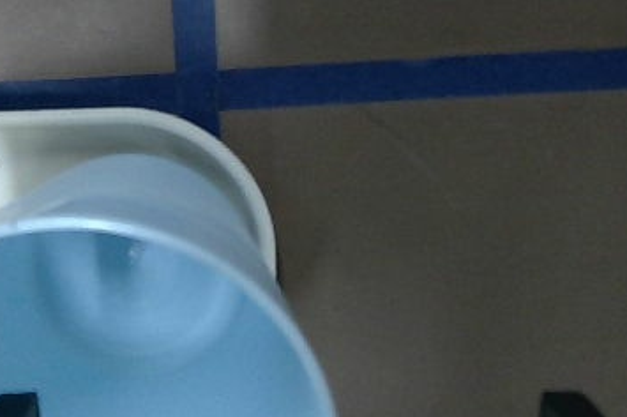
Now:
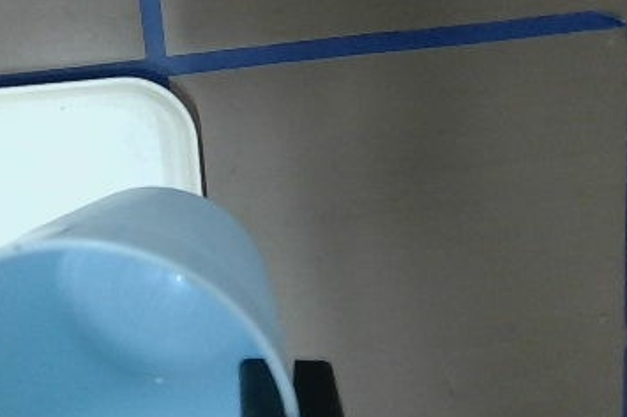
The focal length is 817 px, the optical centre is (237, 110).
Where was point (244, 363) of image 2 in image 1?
on the gripper
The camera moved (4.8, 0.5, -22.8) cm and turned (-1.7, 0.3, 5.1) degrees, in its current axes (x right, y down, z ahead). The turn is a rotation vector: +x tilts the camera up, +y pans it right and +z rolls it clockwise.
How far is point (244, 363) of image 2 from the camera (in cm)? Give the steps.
In image 1: it moves with the camera, so can't triangulate
Depth ≈ 15.4 cm
